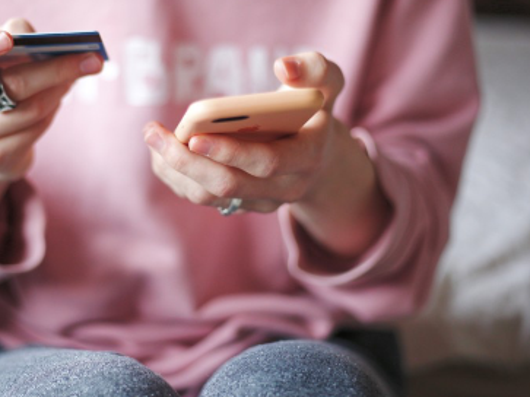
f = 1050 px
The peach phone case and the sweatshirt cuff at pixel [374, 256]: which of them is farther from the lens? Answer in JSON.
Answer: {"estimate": "sweatshirt cuff"}
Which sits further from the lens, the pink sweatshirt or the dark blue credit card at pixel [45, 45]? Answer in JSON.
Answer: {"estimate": "pink sweatshirt"}
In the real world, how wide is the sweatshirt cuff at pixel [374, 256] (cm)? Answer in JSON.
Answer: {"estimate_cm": 9.0}
